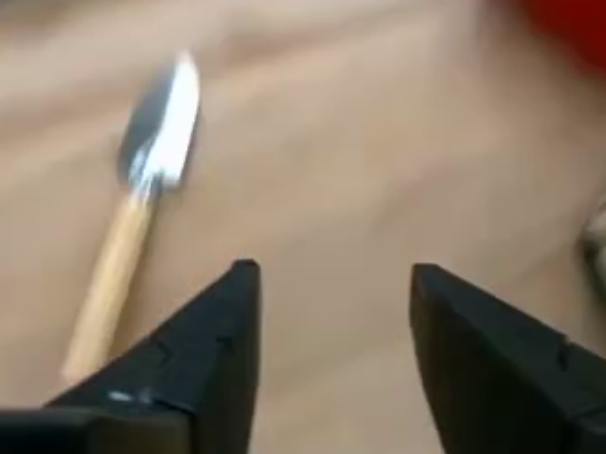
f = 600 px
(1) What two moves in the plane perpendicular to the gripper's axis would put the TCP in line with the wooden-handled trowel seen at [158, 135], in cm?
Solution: 7.5 centimeters left, then 2.4 centimeters down
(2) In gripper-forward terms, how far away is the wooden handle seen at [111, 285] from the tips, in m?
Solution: 0.162 meters
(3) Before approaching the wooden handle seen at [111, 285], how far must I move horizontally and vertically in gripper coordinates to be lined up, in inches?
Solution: 3.7 inches left, then 3.4 inches down
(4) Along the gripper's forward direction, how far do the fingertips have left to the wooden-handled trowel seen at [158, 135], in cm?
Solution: 21.1 centimeters
